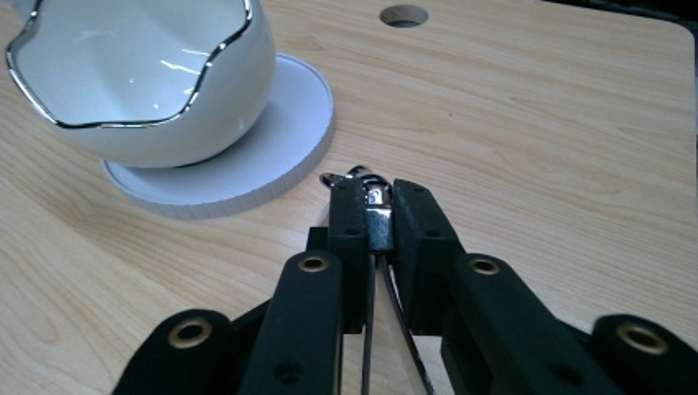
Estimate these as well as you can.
From the look of it, the white egg-shaped bowl seen at (x=140, y=74) is 9.5in from the camera.
The picture puts the point at (x=137, y=33) at a depth of 9.7in.
distance from the point at (x=277, y=81) to the white egg-shaped bowl seen at (x=140, y=74) is roughly 3.7in
The point at (x=35, y=129) appears at a camera distance of 11.2in.
Measured from the camera, the point at (x=614, y=305) is 7.1in away.
